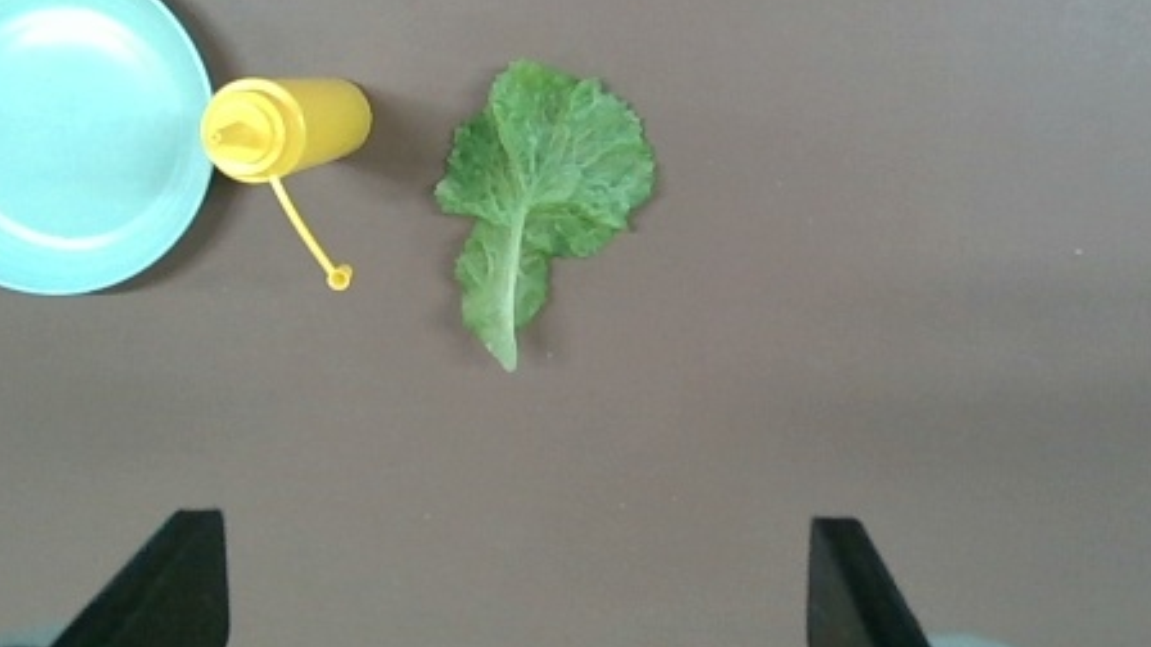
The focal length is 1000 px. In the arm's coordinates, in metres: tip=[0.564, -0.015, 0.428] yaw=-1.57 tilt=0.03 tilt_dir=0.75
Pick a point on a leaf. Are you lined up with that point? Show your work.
Leaf: at (553, 160)
Spot straight below the gripper: (582, 215)
Gap right in the image ≈ -0.016 m
Gap up in the image ≈ 0.032 m
Image right, in the arm's axes = (cos(yaw), sin(yaw)) = (cos(-1.57), sin(-1.57)) = (0.001, -1.000)
Image up, in the arm's axes = (-sin(yaw), cos(yaw)) = (1.000, 0.001)
Move = gap right × image right + gap up × image up = -0.016 × (0.001, -1.000) + 0.032 × (1.000, 0.001) = (0.032, 0.016) m
New position = tip + move = (0.564, -0.015) + (0.032, 0.016) = (0.596, 0.001) m
Length of the move = √(0.032² + 0.016²) = 0.036 m
Lined up (within 0.02 m)? 0.036 ≥ 0.02, so no
